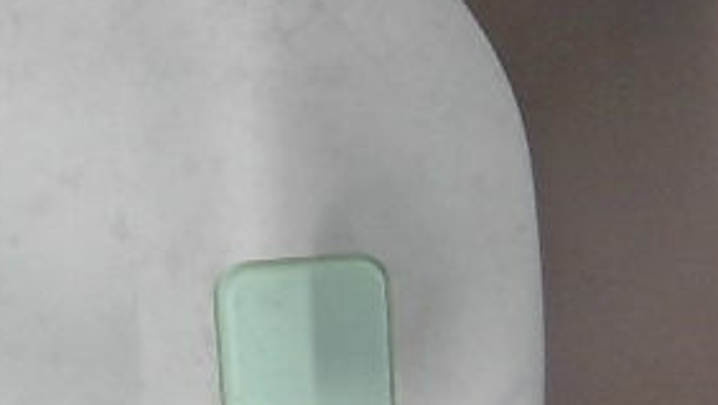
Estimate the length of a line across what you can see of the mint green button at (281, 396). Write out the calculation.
Physical size ≈ 2.6 cm
Edges: (221, 400), (391, 390)
Size in pixels = √((391 − 221)² + (400 − 390)²) = 170 px
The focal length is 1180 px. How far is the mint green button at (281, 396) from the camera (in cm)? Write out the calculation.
Depth = focal length × physical size ÷ size in pixels = 1180 × 2.6 ÷ 170 = 18.0 cm
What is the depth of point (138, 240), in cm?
17.6
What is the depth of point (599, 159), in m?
0.357
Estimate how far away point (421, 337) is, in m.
0.179
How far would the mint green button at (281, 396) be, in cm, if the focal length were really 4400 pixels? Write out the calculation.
Depth = focal length × physical size ÷ size in pixels = 4400 × 2.6 ÷ 170 = 67.3 cm
